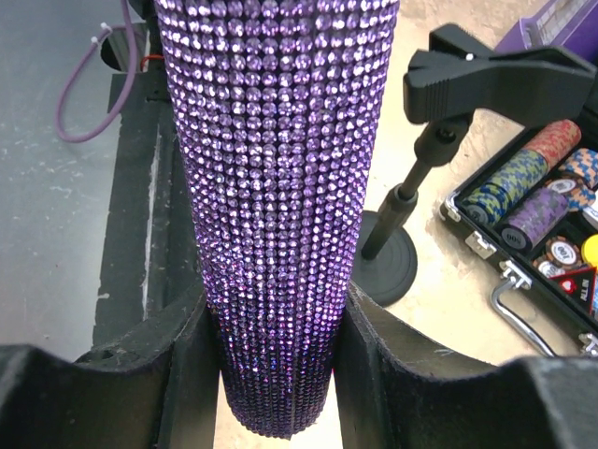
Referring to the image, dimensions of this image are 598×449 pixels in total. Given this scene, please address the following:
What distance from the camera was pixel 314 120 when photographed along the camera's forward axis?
6.5 centimetres

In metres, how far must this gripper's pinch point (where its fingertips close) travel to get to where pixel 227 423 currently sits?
0.28

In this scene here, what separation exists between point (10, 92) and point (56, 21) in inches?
5.27

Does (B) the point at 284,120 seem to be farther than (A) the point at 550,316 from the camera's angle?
No

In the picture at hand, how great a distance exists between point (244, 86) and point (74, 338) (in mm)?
410

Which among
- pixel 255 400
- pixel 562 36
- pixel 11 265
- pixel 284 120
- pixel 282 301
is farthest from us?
pixel 562 36

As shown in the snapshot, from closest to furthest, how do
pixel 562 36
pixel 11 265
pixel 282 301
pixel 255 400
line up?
1. pixel 282 301
2. pixel 255 400
3. pixel 11 265
4. pixel 562 36

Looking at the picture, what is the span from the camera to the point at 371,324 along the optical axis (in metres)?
0.09

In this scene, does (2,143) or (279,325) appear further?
(2,143)

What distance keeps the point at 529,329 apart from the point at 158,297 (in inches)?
14.83

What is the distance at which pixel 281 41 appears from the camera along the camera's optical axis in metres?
0.06

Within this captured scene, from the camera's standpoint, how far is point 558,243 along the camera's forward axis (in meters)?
0.45

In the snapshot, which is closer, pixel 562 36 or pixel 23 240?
pixel 23 240

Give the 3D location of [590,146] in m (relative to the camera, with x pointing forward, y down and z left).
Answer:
(0.485, -0.091, -0.339)

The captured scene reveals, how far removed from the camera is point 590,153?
46.5 centimetres

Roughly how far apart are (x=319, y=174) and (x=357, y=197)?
1.3cm

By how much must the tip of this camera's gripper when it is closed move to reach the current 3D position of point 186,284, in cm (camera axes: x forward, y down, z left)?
(27.1, 3.5, 11.0)

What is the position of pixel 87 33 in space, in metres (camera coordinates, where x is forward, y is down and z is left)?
(0.555, -0.268, 0.297)

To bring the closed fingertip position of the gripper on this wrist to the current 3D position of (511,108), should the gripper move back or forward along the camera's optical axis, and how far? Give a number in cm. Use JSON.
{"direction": "forward", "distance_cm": 5.3}

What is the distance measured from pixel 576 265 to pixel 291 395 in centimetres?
43.7

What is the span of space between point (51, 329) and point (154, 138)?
9.51 inches

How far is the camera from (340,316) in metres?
0.10

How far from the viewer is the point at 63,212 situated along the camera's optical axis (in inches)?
17.30

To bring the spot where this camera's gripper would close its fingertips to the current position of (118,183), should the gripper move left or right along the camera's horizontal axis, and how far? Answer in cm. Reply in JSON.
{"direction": "left", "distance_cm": 20.0}

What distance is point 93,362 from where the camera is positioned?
0.208 feet

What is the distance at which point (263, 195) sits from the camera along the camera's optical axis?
0.07m

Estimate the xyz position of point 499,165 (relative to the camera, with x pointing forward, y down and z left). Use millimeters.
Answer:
(473, -68, -229)
